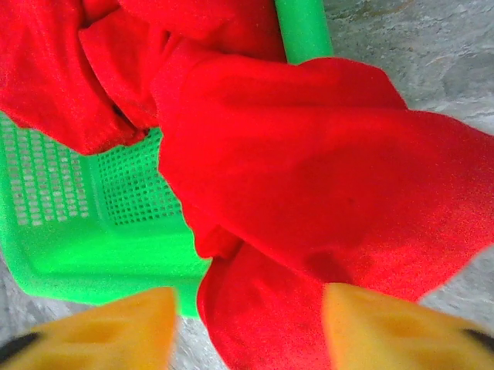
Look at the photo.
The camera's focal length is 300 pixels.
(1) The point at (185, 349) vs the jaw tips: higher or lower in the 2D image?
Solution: lower
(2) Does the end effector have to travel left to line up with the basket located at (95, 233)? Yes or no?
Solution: yes
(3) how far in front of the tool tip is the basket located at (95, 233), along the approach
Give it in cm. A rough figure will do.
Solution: 24 cm
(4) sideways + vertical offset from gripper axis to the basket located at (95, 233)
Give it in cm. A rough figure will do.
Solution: left by 19 cm; down by 14 cm
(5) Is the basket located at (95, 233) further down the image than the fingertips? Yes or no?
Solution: no
